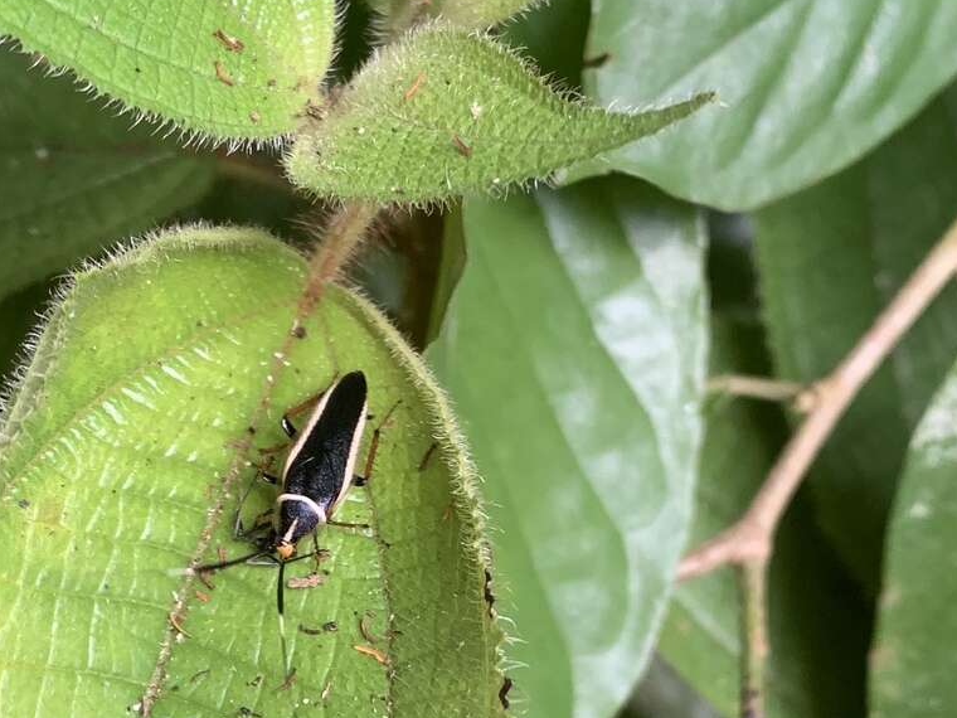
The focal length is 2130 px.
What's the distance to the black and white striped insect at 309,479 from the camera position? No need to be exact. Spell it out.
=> twelve centimetres
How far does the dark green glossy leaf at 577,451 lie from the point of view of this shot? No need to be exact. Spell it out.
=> sixteen centimetres
